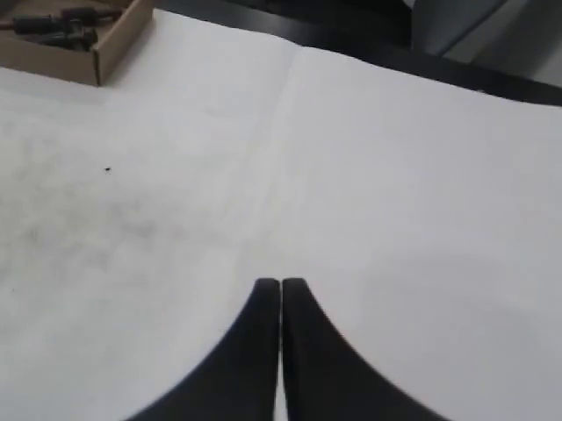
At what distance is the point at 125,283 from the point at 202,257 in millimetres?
55

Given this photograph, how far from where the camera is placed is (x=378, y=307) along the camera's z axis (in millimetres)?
312

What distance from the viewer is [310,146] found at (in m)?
0.41

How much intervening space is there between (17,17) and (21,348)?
0.38 meters

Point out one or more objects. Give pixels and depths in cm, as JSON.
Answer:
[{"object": "box", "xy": [106, 53], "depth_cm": 42.0}]

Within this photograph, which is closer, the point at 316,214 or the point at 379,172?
the point at 316,214

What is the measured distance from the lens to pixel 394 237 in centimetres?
35.7

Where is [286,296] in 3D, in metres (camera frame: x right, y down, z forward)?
(0.001, 0.025, 0.103)

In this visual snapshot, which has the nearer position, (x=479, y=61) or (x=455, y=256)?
(x=455, y=256)

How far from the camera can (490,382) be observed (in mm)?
287

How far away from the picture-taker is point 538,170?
440 millimetres

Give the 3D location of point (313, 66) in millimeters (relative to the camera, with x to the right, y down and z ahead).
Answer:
(38, -146, 502)

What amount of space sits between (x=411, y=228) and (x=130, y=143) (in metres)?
0.26

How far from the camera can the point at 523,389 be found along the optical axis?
0.29m

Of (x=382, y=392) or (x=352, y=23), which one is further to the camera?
(x=352, y=23)

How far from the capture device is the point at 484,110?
0.49 m

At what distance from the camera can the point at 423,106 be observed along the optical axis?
1.586 feet

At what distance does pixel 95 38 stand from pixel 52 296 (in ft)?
0.94
